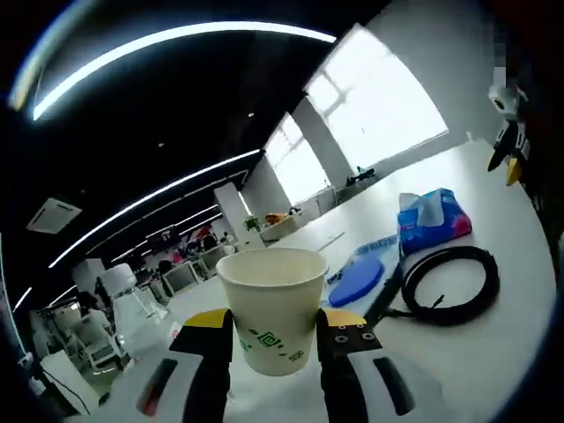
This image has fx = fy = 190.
1. how far the surface at x=313, y=266 from the surface at x=354, y=237
In cm, please. No need to be exact. Leave out the unit.
42
2. Depth of the surface at x=354, y=237 from the viewer (cm)? No need to be exact. Leave out the unit.
50
3. Work out how far the surface at x=321, y=327 is from the surface at x=202, y=218. In cm, please. No need to be exact. Leave out the unit.
583
4. which one closer to camera, the surface at x=276, y=122 or the surface at x=202, y=218?
surface at x=276, y=122
5. Report the depth value at the surface at x=313, y=266. In cm, please. No need to be exact. Leave out the unit.
12
6. Given the surface at x=296, y=107 and the surface at x=321, y=327, return the one farther from the camera.
surface at x=296, y=107
7. depth of the surface at x=240, y=129
In cm, please. No need to be exact. Leave out the unit.
370
